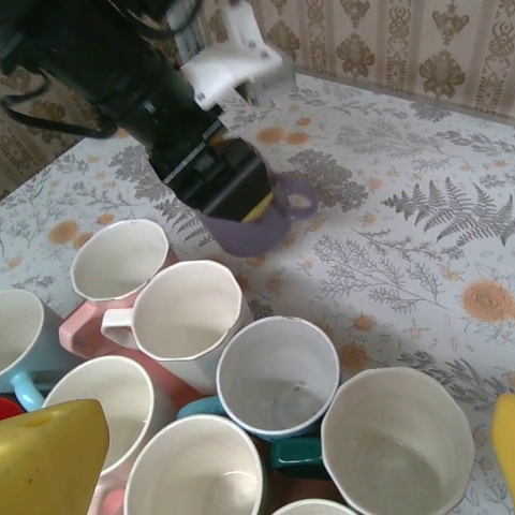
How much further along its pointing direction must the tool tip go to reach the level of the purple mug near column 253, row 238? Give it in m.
The purple mug near column 253, row 238 is 0.289 metres ahead.

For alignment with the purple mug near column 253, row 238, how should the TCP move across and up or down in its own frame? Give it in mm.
Move the gripper 36 millimetres to the left and 77 millimetres down.

